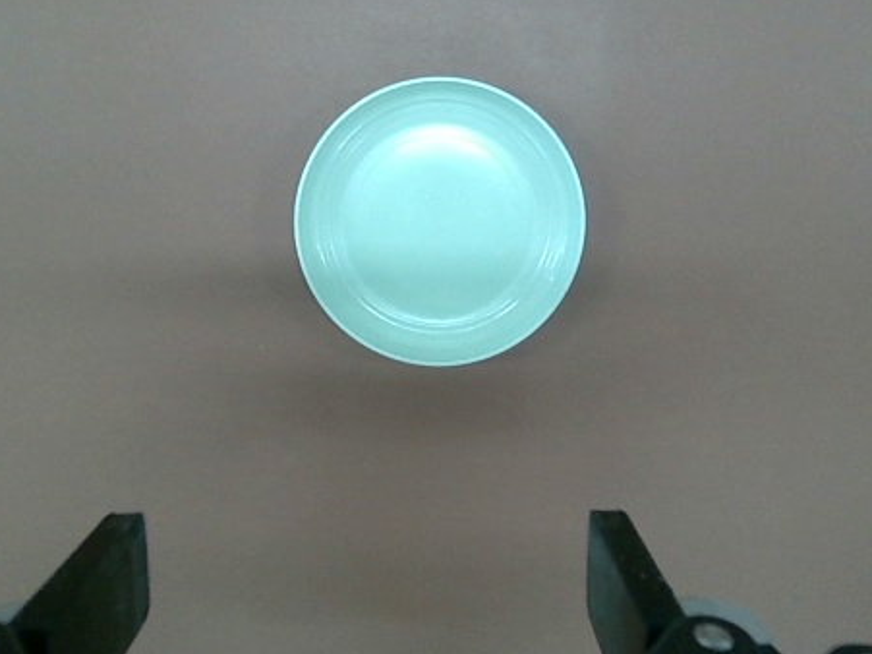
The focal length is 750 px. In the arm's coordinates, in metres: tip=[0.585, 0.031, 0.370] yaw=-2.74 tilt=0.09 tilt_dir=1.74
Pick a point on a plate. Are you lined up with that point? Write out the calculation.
Plate: at (437, 208)
Spot straight below the gripper: (411, 241)
Error right in the picture ≈ 0.019 m
Error up in the picture ≈ 0.024 m
Picture right, in the arm's axes = (cos(yaw), sin(yaw)) = (cos(-2.74), sin(-2.74)) = (-0.920, -0.391)
Picture up, in the arm's axes = (-sin(yaw), cos(yaw)) = (0.391, -0.920)
Move = error right × picture right + error up × picture up = 0.019 × (-0.920, -0.391) + 0.024 × (0.391, -0.920) = (-0.008, -0.030) m
Goal = tip + move = (0.585, 0.031) + (-0.008, -0.030) = (0.577, 0.001) m
Length of the move = √((-0.008)² + (-0.030)²) = 0.031 m
Lined up (within 0.02 m)? 0.031 ≥ 0.02, so no
